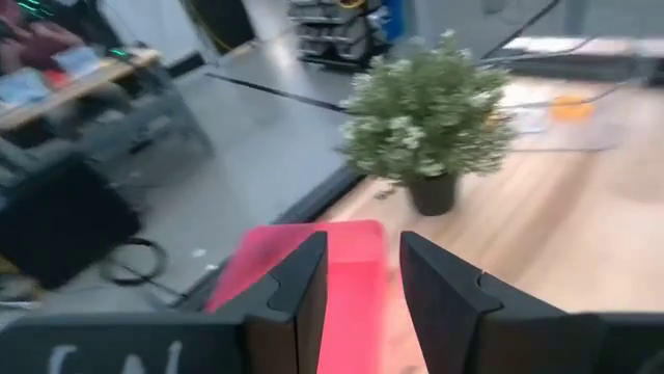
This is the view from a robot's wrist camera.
Could you check which is nearer to the camera, point (x=104, y=18) or point (x=194, y=150)?
point (x=194, y=150)
Calculate the distance from point (x=194, y=150) to point (x=259, y=213).
around 1.24 meters
Out of point (x=141, y=126) and point (x=315, y=261), which is closer in?
point (x=315, y=261)
What's the distance from my viewpoint to point (x=61, y=46)?
around 2.30 meters
